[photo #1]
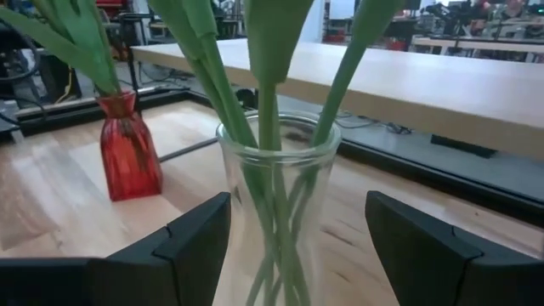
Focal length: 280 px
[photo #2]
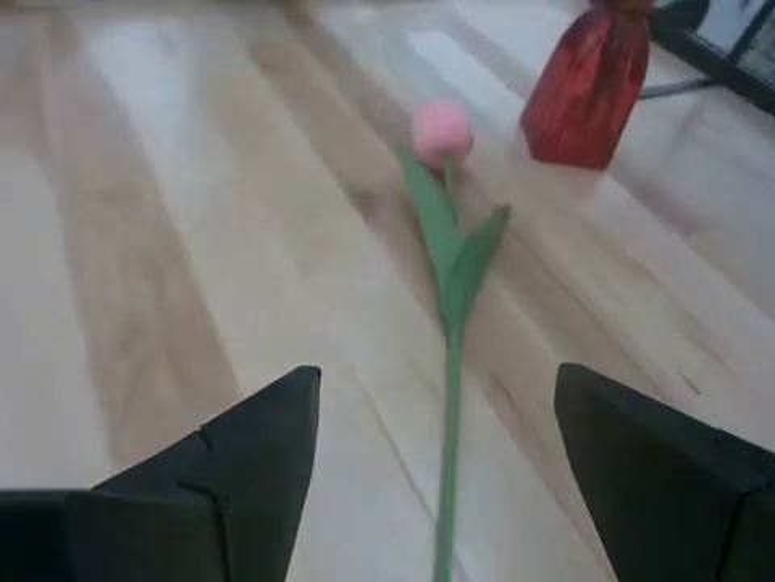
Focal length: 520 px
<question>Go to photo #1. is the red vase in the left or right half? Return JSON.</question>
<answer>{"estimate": "left"}</answer>
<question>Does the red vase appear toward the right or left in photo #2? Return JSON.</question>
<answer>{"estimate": "right"}</answer>
